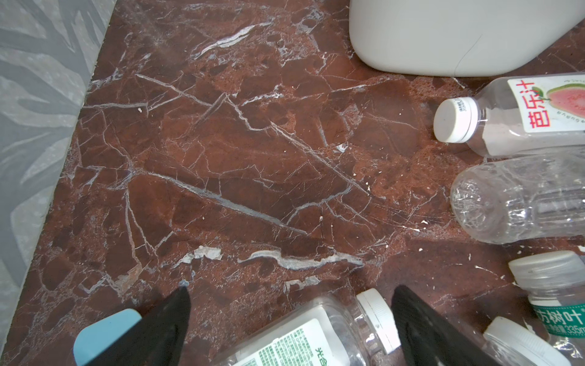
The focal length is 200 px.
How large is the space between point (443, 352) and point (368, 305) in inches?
4.08

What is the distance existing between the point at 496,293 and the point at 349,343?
143 millimetres

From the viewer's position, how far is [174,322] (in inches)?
3.27

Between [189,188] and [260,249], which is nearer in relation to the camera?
[260,249]

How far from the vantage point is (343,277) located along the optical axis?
199 millimetres

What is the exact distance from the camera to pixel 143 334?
67 millimetres

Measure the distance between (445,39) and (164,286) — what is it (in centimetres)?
36.0

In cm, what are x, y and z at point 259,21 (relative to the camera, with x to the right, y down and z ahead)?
(-4.7, -22.3, 30.5)

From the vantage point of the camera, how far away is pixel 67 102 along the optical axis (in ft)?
1.142

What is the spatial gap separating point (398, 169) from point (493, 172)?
7.5cm

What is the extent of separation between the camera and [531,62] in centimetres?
23.4

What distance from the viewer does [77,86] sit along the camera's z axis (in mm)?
364

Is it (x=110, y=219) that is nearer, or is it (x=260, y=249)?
(x=260, y=249)

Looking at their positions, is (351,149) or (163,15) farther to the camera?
(163,15)

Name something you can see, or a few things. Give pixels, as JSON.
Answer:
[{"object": "clear bottle", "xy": [301, 335]}]

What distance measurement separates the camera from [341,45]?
0.274 m

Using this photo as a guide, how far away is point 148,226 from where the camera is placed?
0.238m

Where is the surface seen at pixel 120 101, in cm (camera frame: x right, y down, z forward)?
(-24.6, -10.9, 29.6)
